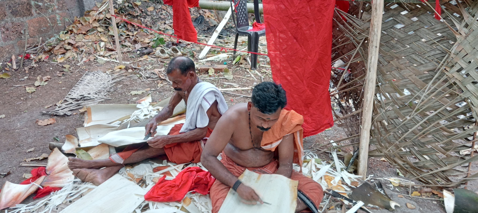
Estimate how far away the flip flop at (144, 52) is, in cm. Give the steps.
Opposite edges: (137, 54), (153, 49)
Real span: about 36.6 cm
Span in the image = sqrt((153 - 137)^2 + (54 - 49)^2) = 17 px
Focal length: about 300 px
Depth = focal length * real span / span in the image = 300 * 36.6 / 17 = 645.9 cm
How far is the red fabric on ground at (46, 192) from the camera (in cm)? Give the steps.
Opposite edges: (33, 198), (60, 187)
Real span: about 26.7 cm
Span in the image = sqrt((60 - 33)^2 + (198 - 187)^2) = 29 px
Depth = focal length * real span / span in the image = 300 * 26.7 / 29 = 276.2 cm
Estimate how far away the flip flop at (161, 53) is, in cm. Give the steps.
Opposite edges: (154, 54), (168, 54)
Real span: about 30.3 cm
Span in the image = 168 - 154 = 14 px
Depth = focal length * real span / span in the image = 300 * 30.3 / 14 = 649.3 cm
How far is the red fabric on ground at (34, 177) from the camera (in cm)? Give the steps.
Opposite edges: (20, 183), (45, 170)
Real span: about 27.7 cm
Span in the image = sqrt((45 - 20)^2 + (183 - 170)^2) = 28 px
Depth = focal length * real span / span in the image = 300 * 27.7 / 28 = 296.8 cm
